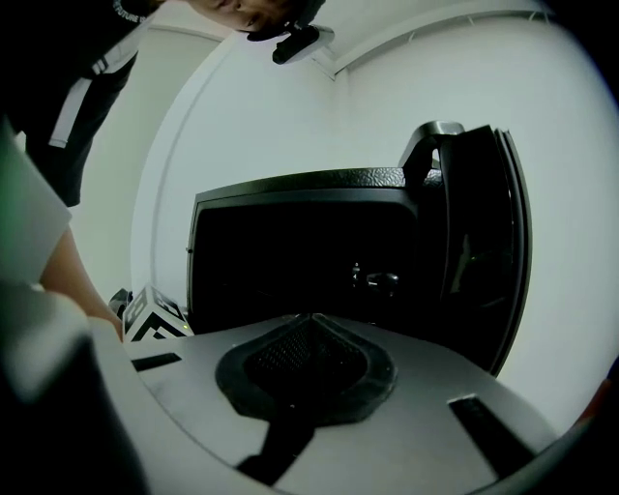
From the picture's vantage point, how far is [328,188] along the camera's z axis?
0.13 m

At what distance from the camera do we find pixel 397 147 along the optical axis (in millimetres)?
686

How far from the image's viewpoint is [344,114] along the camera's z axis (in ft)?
3.07

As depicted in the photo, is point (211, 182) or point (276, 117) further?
point (276, 117)

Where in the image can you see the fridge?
(290, 260)

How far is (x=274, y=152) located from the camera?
742mm

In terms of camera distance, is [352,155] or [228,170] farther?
[352,155]

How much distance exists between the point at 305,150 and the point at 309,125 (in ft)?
0.75

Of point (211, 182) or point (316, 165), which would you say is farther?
point (316, 165)

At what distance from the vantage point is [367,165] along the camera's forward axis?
82.0cm

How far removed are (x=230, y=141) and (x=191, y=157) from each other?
0.679 ft

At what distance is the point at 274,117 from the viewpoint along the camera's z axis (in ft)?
2.33

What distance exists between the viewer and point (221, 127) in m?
0.55

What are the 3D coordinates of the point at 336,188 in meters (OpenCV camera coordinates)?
(0.023, -0.052, 0.126)

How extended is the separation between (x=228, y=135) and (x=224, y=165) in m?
0.17

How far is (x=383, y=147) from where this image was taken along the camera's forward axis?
0.75 metres

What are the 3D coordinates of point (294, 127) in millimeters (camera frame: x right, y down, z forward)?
(-105, -777, 803)

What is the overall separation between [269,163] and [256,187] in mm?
704
